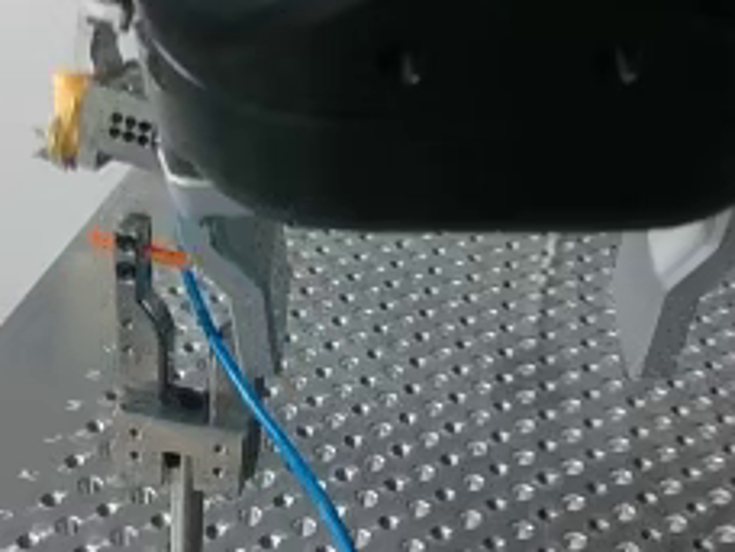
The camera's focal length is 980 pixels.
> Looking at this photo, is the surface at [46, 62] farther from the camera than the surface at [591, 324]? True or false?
true
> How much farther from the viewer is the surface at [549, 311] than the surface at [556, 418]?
Depth difference is 0.068 m.
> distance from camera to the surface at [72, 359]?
0.422 m or so.
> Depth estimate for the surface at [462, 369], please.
It's 0.447 m away.
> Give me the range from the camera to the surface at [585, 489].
Its depth is about 0.392 m.
